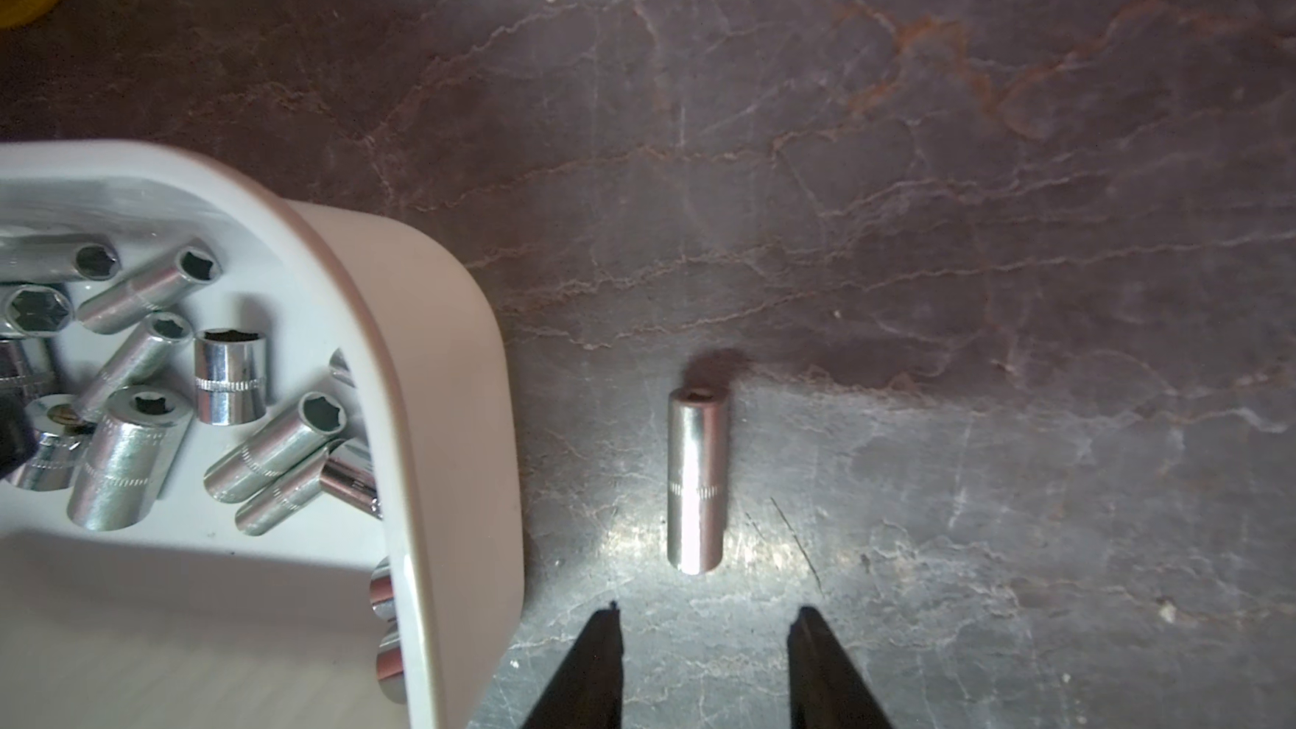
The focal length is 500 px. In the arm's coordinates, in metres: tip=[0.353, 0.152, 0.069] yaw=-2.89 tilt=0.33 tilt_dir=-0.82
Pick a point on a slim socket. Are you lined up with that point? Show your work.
Slim socket: pixel (695, 479)
Going straight down, the gripper lands at: (729, 516)
Error right in the image: about -0.009 m
Error up in the image: about 0.013 m
Image right, in the arm's axes = (cos(yaw), sin(yaw)) = (cos(-2.89), sin(-2.89)) = (-0.969, -0.249)
Image up, in the arm's axes = (-sin(yaw), cos(yaw)) = (0.249, -0.969)
Move = error right * image right + error up * image up = -0.009 * (-0.969, -0.249) + 0.013 * (0.249, -0.969) = (0.012, -0.010) m
New position = tip + move = (0.353, 0.152) + (0.012, -0.010) = (0.365, 0.142) m
Distance to move = sqrt(0.012^2 + (-0.010)^2) = 0.016 m
Lined up (within 0.02 m)? 0.016 < 0.02, so yes
